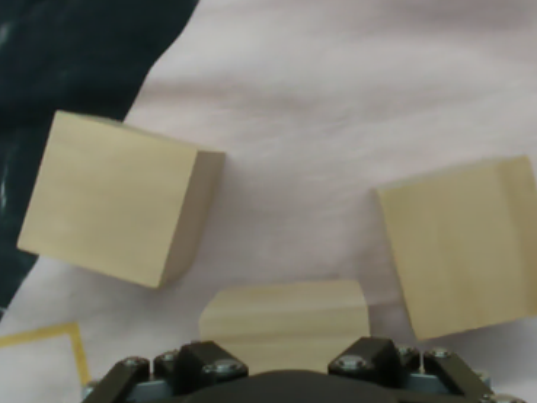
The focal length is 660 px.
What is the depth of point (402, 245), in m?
0.254
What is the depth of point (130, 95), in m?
0.321
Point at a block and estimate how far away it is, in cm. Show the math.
Position in the image: (125, 188)
Endpoints: (38, 176), (204, 225)
Size in the image = √((204 − 38)² + (225 − 176)²) = 173 px
Physical size ≈ 7.5 cm
Distance = focal length × physical size / size in the image = 660 × 7.5 / 173 = 28.6 cm
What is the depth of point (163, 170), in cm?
26.3
